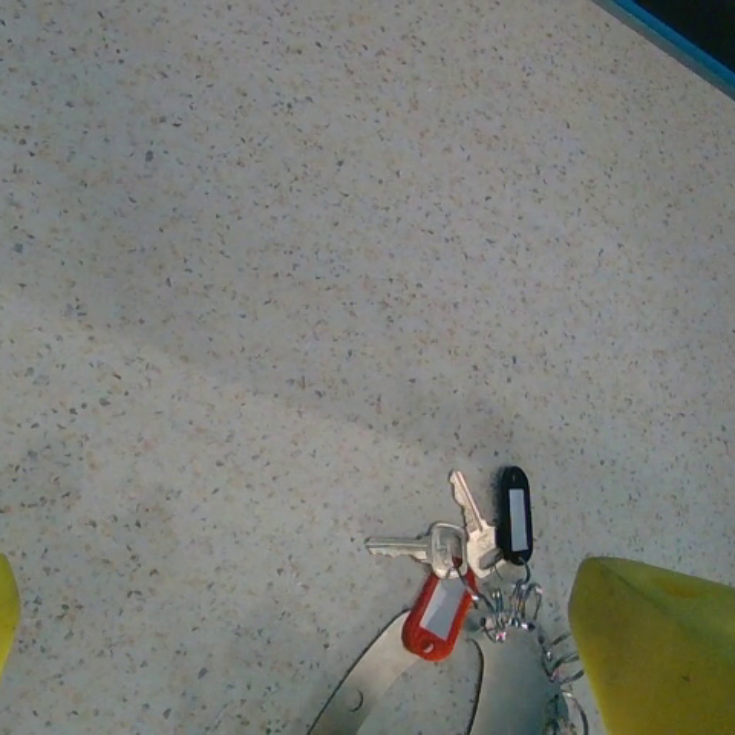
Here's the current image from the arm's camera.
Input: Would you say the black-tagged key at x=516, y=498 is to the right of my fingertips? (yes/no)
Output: Yes.
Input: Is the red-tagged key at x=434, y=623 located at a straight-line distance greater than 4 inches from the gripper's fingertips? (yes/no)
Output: Yes.
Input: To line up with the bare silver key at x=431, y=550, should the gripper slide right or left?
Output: Right.
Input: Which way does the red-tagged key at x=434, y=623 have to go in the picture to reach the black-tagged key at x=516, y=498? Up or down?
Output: Up.
